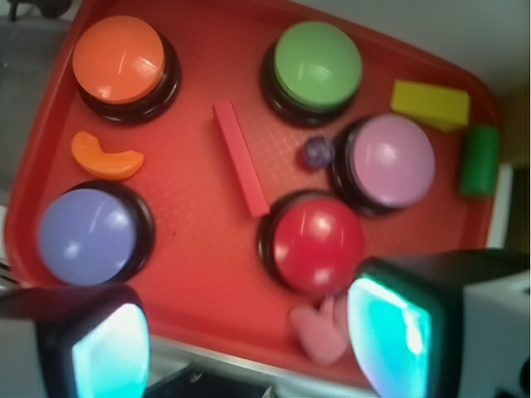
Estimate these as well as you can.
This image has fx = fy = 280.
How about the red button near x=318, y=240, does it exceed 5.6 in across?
No
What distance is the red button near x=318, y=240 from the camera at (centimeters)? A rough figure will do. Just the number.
20
